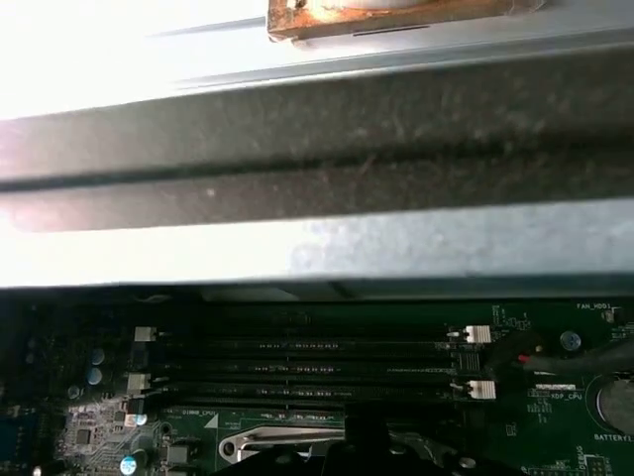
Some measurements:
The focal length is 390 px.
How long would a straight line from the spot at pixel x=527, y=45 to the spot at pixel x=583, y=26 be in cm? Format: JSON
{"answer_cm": 3.0}

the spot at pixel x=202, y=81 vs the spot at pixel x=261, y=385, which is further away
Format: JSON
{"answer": "spot at pixel x=202, y=81"}

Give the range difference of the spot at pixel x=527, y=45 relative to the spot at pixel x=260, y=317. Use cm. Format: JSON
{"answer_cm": 2.8}

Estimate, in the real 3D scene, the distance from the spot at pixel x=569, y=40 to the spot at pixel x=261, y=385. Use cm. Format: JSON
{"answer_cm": 24.1}

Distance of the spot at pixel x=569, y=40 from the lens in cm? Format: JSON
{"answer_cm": 21.0}

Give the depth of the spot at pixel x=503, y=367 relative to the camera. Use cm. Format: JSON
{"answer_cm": 15.5}

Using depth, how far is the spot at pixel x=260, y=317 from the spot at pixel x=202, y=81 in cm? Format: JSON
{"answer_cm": 15.4}

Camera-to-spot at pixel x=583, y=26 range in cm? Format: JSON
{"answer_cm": 21.0}

